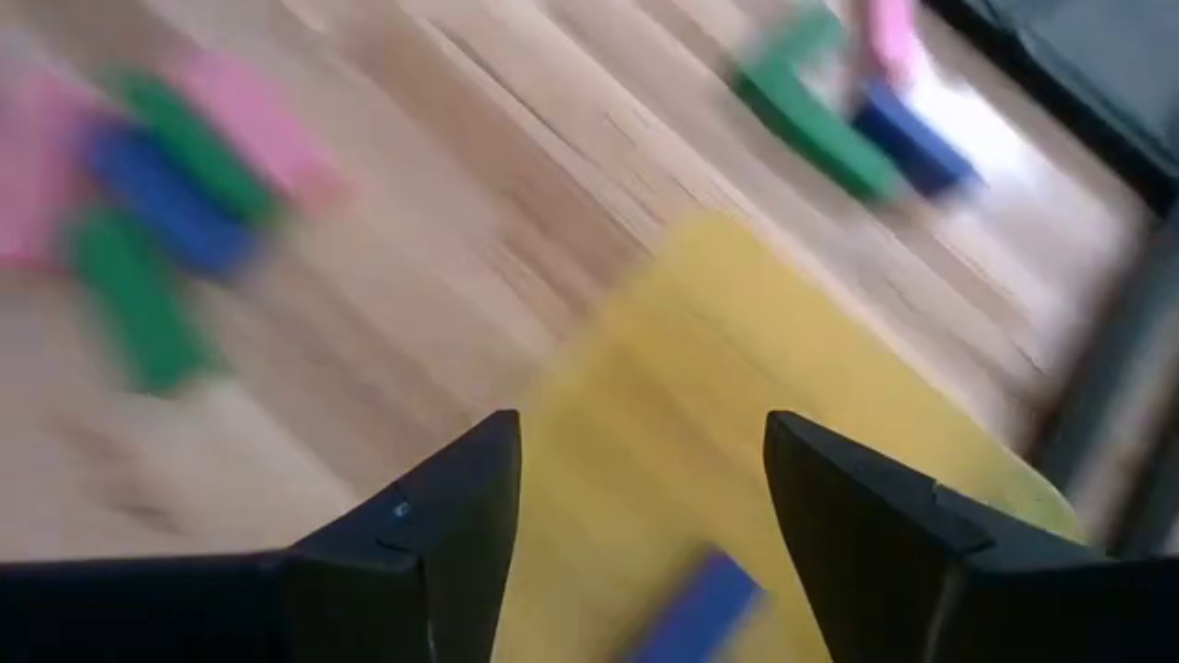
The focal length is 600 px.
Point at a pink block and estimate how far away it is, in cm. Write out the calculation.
Position in the image: (234, 98)
Edges: (233, 146), (280, 101)
Apparent size = sqrt((280 - 233)^2 + (146 - 101)^2) = 65 px
Actual size: about 2.8 cm
Distance from the camera = focal length * actual size / apparent size = 600 * 2.8 / 65 = 25.8 cm
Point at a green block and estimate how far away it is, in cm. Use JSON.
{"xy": [120, 267], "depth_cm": 22.6}
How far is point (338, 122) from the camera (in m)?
0.274
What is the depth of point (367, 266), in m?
0.260
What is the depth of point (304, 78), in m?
0.277
